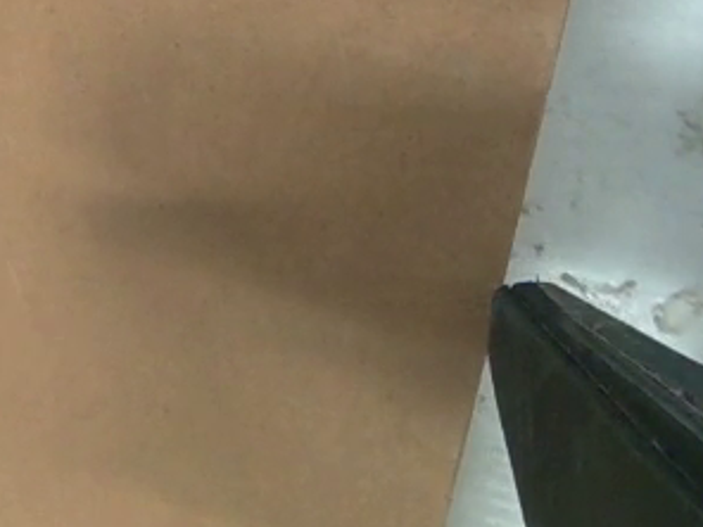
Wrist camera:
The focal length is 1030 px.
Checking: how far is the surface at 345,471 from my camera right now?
208 millimeters
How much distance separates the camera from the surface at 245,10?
181 millimeters
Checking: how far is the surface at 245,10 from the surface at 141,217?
49 millimeters
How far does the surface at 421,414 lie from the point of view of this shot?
197 millimeters
